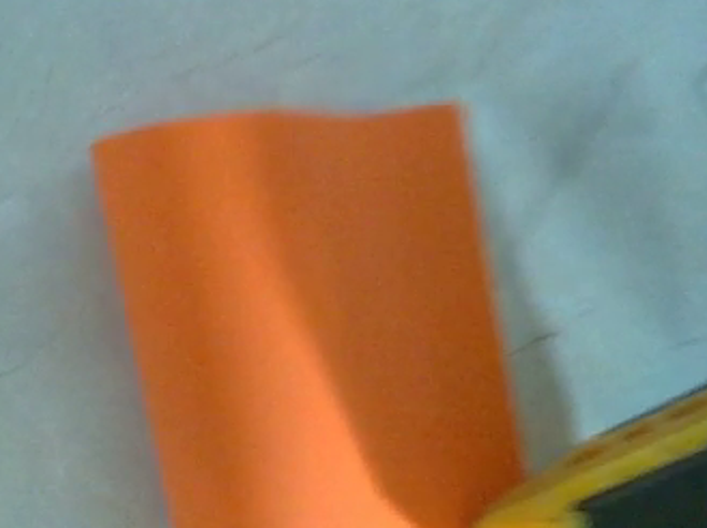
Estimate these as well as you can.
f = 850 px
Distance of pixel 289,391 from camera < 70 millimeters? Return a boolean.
False
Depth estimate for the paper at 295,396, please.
164 millimeters, roughly.
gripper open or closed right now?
Can't tell, only part of what may be the gripper is in view.
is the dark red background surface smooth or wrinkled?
The background isn't dark red, it's a pale bluish-grey with some wrinkles.
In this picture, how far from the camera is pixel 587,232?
Approximately 197 millimeters.
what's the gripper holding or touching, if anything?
Unclear, maybe touching the orange sheet
